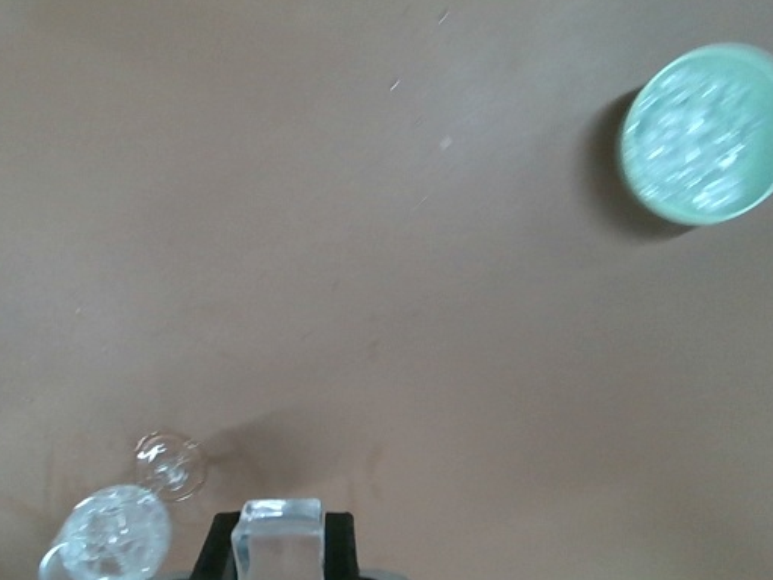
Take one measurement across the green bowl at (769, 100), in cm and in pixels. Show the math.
Physical size ≈ 13.0 cm
Opposite edges: (655, 76), (771, 192)
Apparent size = √((771 - 655)² + (192 - 76)²) = 164 px
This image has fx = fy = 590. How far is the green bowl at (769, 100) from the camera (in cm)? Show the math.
Depth = focal length × physical size / apparent size = 590 × 13.0 / 164 = 46.8 cm
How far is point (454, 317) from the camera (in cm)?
54.8
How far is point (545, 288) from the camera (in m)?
0.54
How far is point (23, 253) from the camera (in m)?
0.56
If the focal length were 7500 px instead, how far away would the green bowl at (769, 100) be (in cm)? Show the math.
Depth = focal length × physical size / apparent size = 7500 × 13.0 / 164 = 594.5 cm
